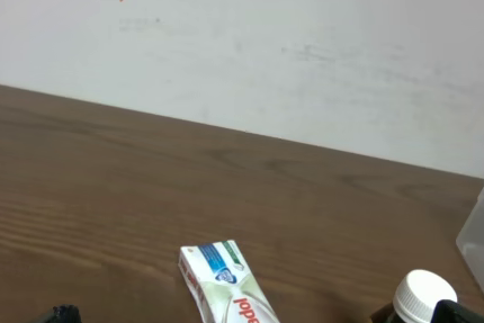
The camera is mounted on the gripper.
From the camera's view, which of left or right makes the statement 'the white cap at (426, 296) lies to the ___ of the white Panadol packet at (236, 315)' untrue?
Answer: left
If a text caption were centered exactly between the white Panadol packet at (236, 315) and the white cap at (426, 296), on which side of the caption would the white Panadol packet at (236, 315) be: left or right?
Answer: left
